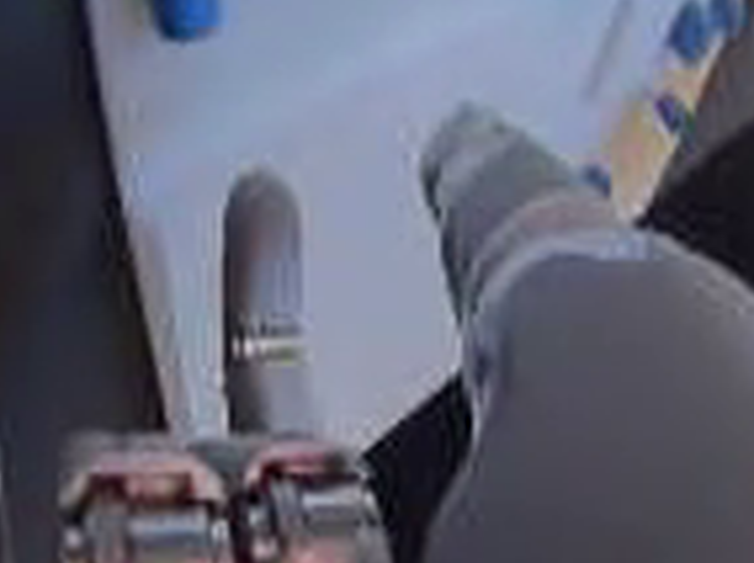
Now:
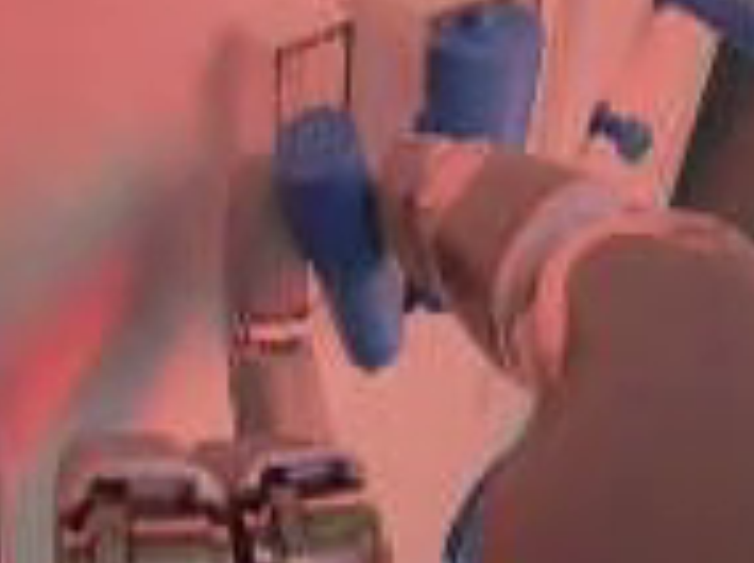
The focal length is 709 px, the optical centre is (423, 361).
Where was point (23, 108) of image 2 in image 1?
out of view
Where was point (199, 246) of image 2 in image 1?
out of view
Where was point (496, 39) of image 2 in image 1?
out of view
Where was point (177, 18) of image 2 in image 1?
out of view
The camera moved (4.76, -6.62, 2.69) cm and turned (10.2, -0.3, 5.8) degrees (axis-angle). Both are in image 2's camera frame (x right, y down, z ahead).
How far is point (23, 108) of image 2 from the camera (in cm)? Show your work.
In image 1: out of view, so can't triangulate
Depth ~ 10.3 cm
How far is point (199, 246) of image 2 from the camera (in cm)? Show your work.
In image 1: out of view, so can't triangulate
Depth ~ 14.6 cm
